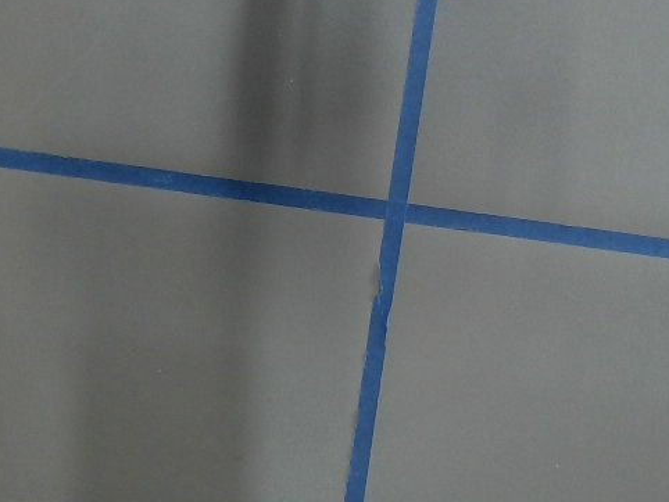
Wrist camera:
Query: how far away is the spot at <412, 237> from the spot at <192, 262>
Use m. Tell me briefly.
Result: About 0.114 m apart.
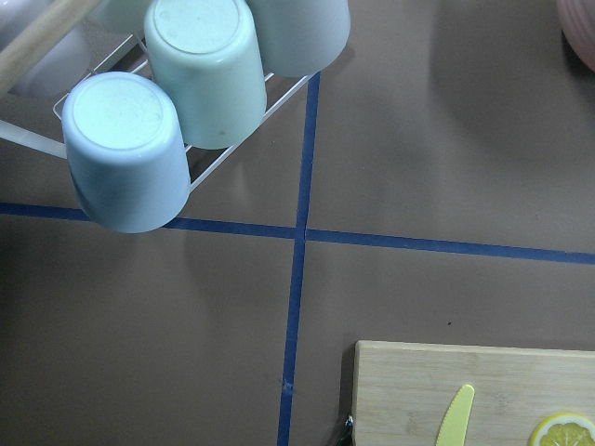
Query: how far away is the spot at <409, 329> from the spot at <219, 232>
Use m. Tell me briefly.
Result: About 0.180 m apart.
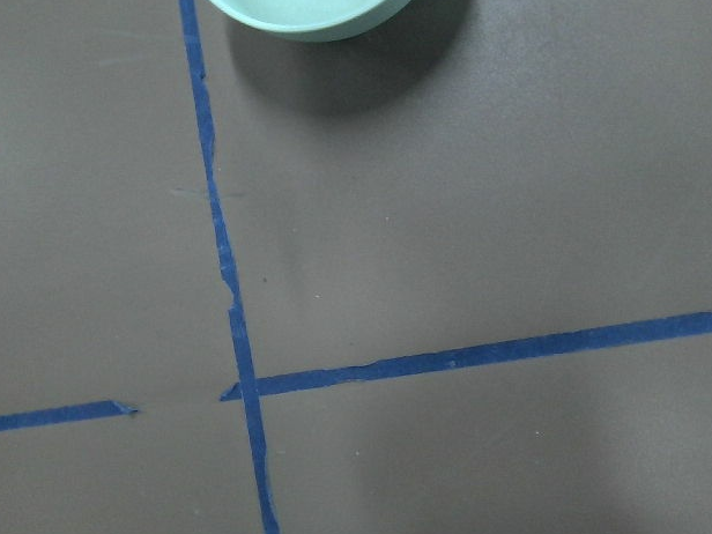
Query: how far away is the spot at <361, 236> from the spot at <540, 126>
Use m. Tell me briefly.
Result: About 0.103 m apart.
